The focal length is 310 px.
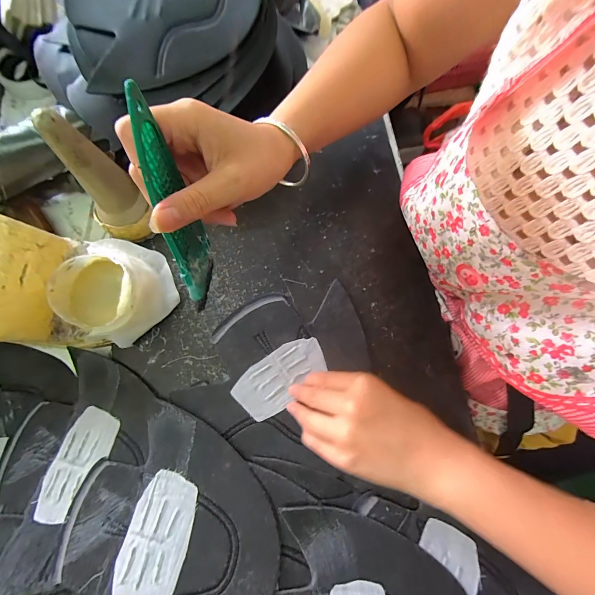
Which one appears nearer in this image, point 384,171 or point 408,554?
point 408,554

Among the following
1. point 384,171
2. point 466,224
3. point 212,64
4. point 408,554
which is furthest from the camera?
point 384,171

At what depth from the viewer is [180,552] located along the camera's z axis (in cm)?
24.1

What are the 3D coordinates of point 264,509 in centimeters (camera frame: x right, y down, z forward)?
(-2.7, 17.7, 25.7)

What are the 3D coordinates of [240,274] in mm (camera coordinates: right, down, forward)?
(-63, -25, 339)

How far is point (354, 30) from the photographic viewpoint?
0.28 metres

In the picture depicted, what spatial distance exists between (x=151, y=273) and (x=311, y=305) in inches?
6.42

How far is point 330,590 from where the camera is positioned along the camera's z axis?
240 millimetres

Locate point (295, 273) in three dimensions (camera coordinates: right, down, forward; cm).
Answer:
(-0.2, -2.6, 33.7)

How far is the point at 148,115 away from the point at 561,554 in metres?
0.34

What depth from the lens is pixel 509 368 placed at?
20.0cm

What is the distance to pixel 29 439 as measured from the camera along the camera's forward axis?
296 millimetres

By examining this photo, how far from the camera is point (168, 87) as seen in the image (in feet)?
0.95

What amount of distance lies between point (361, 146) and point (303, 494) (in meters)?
0.38

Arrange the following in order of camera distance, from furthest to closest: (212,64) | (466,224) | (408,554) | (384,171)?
1. (384,171)
2. (212,64)
3. (408,554)
4. (466,224)

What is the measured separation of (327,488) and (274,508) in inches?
1.88

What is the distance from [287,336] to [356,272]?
4.06 inches

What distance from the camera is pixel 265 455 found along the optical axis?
0.28 meters

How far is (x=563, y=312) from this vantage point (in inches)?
6.80

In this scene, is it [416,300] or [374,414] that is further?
[416,300]

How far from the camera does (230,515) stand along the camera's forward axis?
25.3 centimetres

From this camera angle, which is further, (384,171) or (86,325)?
(384,171)

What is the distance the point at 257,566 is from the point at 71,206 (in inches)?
17.28
